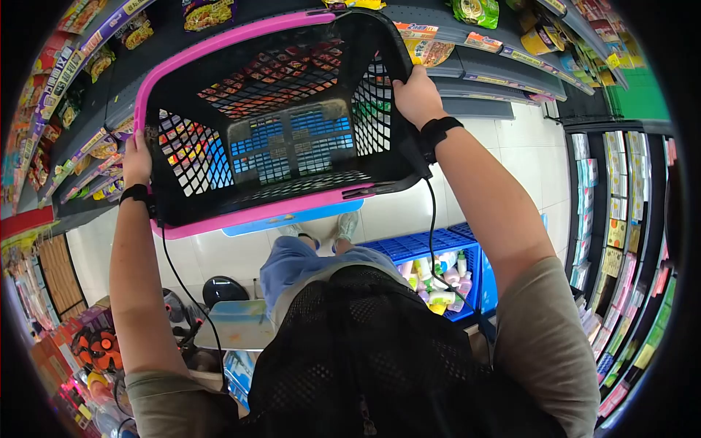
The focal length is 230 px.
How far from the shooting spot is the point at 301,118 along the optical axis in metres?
0.737

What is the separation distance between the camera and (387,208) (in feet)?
4.587

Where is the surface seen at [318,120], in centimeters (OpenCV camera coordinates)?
(-8.4, -34.0, 74.6)

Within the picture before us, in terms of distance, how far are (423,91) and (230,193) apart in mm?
619

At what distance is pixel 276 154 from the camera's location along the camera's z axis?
0.746 meters

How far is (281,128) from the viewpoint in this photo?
73.2cm

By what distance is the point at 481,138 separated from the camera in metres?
1.542

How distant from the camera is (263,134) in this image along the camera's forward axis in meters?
0.736

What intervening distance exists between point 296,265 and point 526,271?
1.910 ft

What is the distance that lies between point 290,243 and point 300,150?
322 millimetres

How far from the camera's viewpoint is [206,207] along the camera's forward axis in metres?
0.520

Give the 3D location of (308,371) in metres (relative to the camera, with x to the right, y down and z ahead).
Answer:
(-0.034, 0.157, 0.185)

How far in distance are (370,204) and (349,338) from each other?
45.93 inches

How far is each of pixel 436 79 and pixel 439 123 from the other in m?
0.810

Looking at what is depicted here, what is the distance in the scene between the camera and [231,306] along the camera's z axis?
39.20 inches

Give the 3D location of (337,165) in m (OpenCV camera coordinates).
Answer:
(-0.013, -0.176, 0.770)

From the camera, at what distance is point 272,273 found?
2.106 ft
